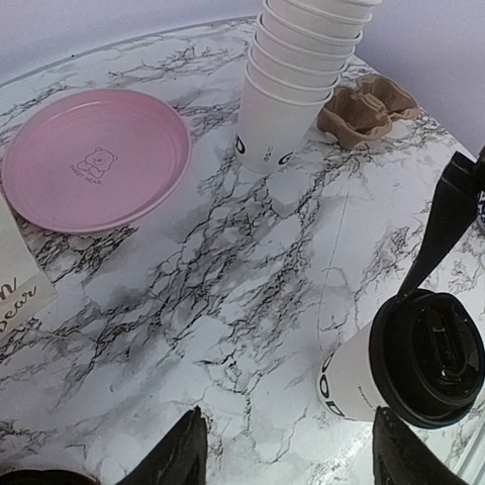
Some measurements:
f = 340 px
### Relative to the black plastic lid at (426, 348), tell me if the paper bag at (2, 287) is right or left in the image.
Left

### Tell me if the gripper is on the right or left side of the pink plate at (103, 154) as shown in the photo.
Right

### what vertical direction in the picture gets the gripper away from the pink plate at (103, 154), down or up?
Down

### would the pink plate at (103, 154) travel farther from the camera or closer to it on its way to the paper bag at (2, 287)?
Closer

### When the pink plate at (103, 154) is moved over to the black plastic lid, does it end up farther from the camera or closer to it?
Closer

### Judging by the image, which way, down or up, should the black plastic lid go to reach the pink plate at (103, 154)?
Up

